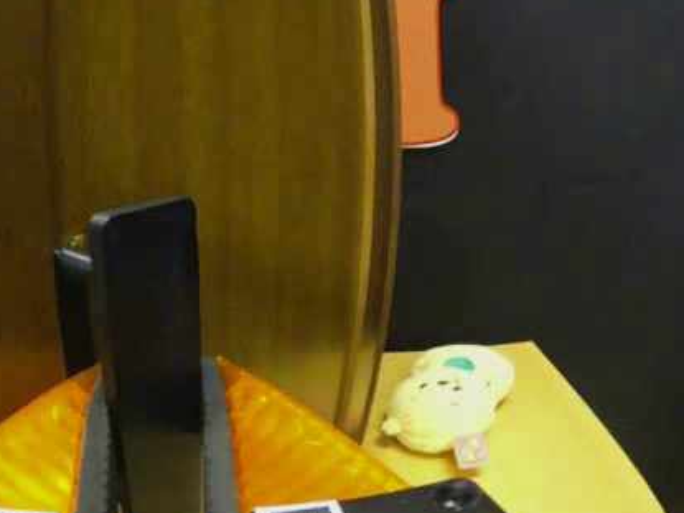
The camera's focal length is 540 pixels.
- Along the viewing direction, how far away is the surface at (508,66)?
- 677 millimeters.
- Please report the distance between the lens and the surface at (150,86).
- 151 millimeters.
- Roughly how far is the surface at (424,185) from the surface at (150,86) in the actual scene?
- 619 millimeters.
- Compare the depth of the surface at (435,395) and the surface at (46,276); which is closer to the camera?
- The surface at (46,276).
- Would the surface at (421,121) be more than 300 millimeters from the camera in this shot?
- Yep.
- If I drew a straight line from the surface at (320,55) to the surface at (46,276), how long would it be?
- 188 millimeters.
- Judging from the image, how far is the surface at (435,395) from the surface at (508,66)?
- 482 millimeters.
